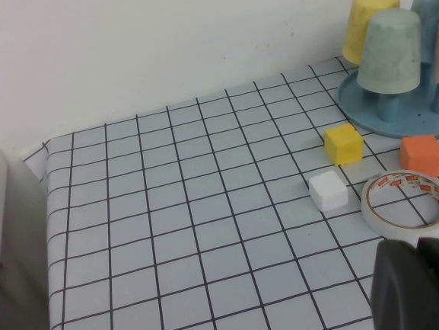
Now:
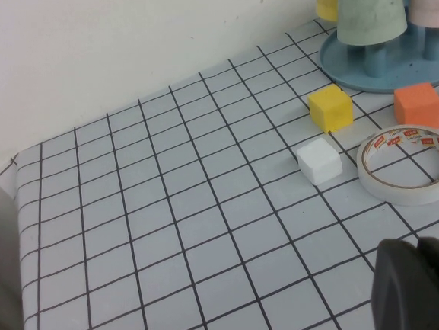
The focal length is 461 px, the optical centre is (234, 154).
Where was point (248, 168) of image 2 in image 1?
[263, 186]
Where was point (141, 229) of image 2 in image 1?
[161, 227]
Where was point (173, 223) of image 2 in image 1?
[191, 226]
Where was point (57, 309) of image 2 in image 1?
[81, 288]
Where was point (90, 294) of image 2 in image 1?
[112, 279]
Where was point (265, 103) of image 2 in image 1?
[283, 128]
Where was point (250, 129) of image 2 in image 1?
[268, 150]
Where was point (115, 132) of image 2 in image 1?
[143, 133]
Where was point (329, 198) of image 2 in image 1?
[333, 225]
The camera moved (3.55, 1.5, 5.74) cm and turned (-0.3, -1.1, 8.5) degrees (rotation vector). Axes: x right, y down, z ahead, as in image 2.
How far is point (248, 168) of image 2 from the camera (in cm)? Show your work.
In image 1: (263, 186)
Lens distortion: small
Corrected for the turn = (263, 186) rotated by (0.3, 1.1, -8.5) degrees = (276, 178)
Parallax in x = 276 - 248 = 28 px
Pixels from centre = 276 - 234 = 42 px
Depth = (focal length · move right - pixels from centre · move ahead) / parallax = (461 · 3.55 - 42 · 5.74) / 28 = (1636.55 - 241.08) / 28 = 1395.47 / 28 = 49.8 cm
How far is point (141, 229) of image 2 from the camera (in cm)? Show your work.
In image 1: (161, 227)
Lens distortion: small
Corrected for the turn = (161, 227) rotated by (0.3, 1.1, -8.5) degrees = (181, 234)
Parallax in x = 181 - 141 = 40 px
Pixels from centre = 181 - 234 = -53 px
Depth = (focal length · move right - pixels from centre · move ahead) / parallax = (461 · 3.55 - (-53) · 5.74) / 40 = (1636.55 - (-304.22)) / 40 = 1940.77 / 40 = 48.5 cm
